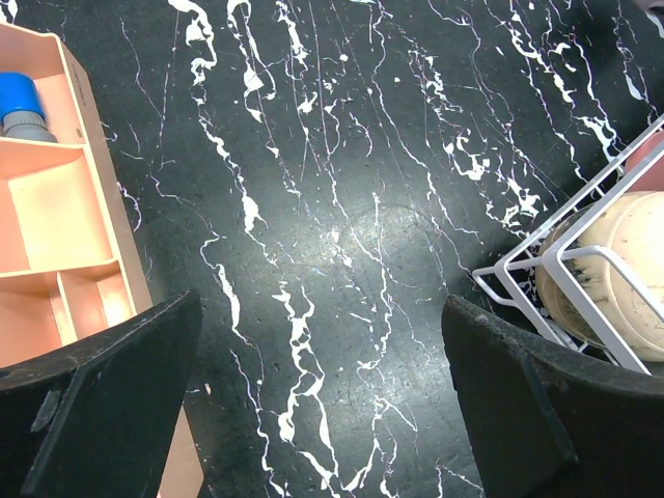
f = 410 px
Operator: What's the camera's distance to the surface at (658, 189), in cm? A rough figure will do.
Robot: About 28 centimeters.
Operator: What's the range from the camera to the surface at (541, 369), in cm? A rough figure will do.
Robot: Roughly 8 centimeters from the viewpoint.
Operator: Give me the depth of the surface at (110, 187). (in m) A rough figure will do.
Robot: It's 0.28 meters away.
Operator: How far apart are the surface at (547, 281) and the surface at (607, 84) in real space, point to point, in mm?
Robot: Close to 235 millimeters.
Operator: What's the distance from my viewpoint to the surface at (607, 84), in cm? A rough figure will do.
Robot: About 37 centimeters from the camera.
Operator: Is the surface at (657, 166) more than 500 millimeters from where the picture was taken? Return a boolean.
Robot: false
